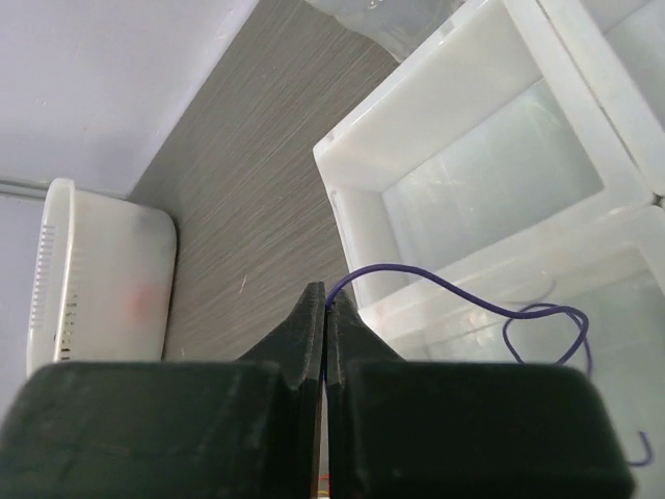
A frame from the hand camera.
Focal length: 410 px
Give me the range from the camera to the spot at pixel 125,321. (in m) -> approx. 0.560 meters
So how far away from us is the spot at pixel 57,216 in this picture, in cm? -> approx. 69.6 centimeters
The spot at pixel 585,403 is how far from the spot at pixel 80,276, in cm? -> approx. 57.9 centimeters
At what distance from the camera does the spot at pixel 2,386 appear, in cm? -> approx. 67.3 centimeters
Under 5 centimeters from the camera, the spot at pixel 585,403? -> yes
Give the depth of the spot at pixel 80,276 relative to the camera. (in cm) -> approx. 50.4 centimeters
